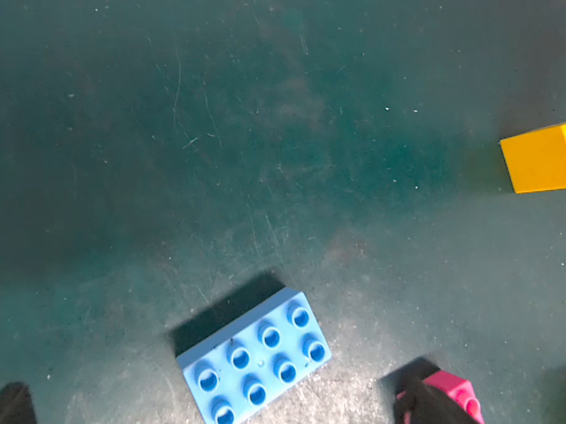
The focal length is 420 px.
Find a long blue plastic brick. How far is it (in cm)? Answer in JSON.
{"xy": [253, 361], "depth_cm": 17.9}
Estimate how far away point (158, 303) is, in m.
0.193
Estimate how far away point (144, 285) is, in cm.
19.2
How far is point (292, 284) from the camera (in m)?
0.210
